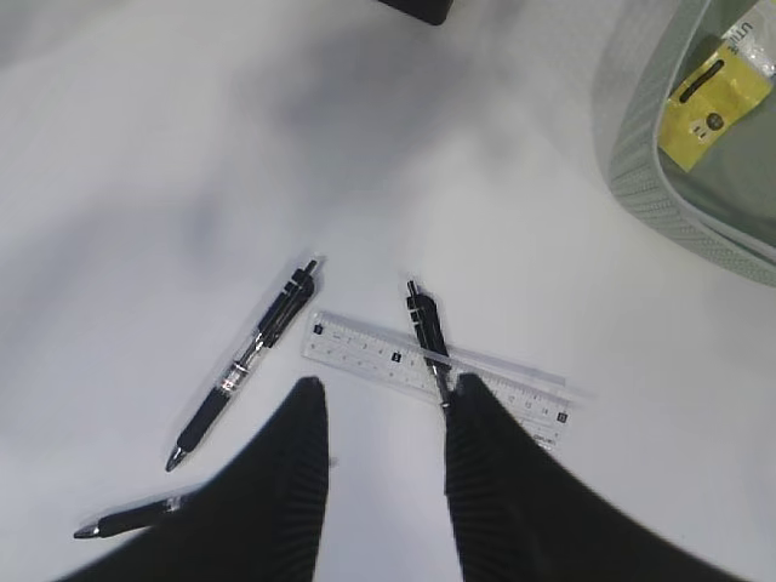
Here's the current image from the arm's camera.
In the pointing direction, the distance still to close between the jaws and the ruler located at [364, 351] is 204 millimetres.
Taken left-right from the claw, the ruler located at [364, 351] is located 9 millimetres left.
